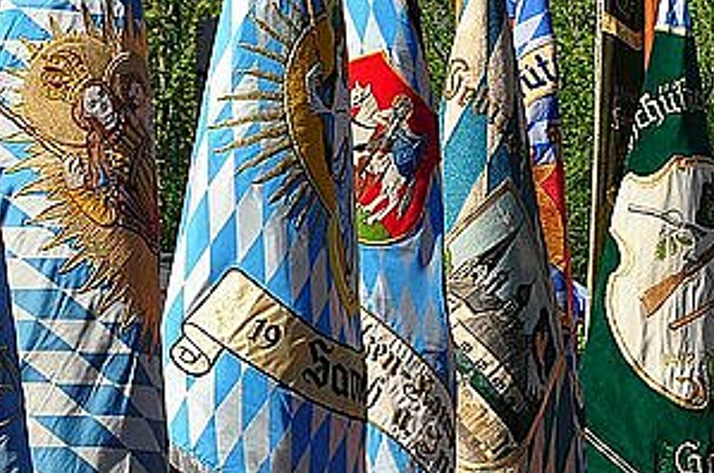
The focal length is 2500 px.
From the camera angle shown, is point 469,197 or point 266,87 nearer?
point 266,87

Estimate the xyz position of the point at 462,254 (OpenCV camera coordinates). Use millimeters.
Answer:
(266, 45, 6324)

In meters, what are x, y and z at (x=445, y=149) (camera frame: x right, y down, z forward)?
(0.23, -0.22, 6.41)

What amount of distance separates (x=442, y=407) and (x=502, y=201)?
0.79 metres

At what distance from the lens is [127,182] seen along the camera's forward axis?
4.72 m

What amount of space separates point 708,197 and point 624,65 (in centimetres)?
103

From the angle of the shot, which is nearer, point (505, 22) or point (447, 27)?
point (505, 22)

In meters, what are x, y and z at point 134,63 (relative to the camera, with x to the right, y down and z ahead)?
(-0.42, -0.33, 4.76)

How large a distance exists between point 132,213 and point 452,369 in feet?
4.45

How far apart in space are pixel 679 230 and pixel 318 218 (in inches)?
105

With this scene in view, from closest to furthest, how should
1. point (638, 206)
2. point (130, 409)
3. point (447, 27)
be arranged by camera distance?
point (130, 409) < point (638, 206) < point (447, 27)

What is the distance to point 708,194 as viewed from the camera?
24.9ft

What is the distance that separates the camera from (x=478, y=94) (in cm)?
643

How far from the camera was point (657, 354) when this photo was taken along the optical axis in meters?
7.41

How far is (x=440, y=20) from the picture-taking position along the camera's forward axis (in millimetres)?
33697

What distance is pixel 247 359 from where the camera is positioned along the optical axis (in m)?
4.92

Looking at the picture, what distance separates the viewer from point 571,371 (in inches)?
262

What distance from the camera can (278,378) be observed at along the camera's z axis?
492cm

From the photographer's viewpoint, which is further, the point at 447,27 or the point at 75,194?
the point at 447,27

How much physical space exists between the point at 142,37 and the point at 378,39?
1.18 m

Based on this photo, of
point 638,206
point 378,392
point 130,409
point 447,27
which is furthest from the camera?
point 447,27

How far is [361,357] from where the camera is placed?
5.16 meters

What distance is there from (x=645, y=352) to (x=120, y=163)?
3068 mm
